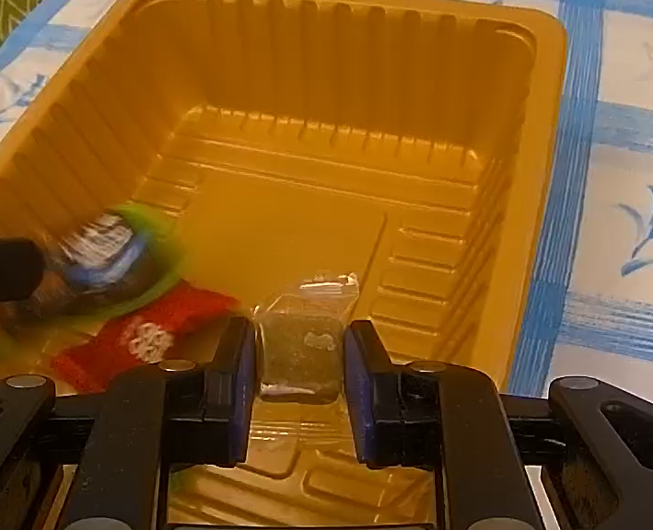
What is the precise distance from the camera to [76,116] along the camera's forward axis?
29.3 centimetres

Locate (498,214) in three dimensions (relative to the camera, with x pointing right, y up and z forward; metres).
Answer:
(0.058, 0.016, 0.228)

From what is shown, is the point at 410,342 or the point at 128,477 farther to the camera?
the point at 410,342

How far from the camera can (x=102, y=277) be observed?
9.71 inches

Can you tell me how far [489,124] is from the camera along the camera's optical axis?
11.88 inches

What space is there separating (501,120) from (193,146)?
15.3cm

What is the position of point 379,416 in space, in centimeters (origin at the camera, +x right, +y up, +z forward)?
(0.8, -2.2, 9.8)

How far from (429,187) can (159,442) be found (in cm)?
24.7

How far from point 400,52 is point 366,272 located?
10.0 cm

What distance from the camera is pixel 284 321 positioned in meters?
0.141

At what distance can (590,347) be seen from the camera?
25.4cm

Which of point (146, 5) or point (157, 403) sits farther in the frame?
point (146, 5)

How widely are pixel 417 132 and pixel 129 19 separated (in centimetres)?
15.2

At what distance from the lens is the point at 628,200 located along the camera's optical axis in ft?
0.950

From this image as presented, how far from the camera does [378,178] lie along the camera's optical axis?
1.034 ft

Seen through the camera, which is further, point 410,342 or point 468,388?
point 410,342

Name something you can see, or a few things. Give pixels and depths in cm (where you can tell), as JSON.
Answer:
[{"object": "small clear packet", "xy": [300, 346]}, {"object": "red candy packet", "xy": [143, 331], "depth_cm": 25.2}, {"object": "orange plastic tray", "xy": [392, 50], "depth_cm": 30.0}]

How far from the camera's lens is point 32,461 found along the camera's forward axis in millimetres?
80
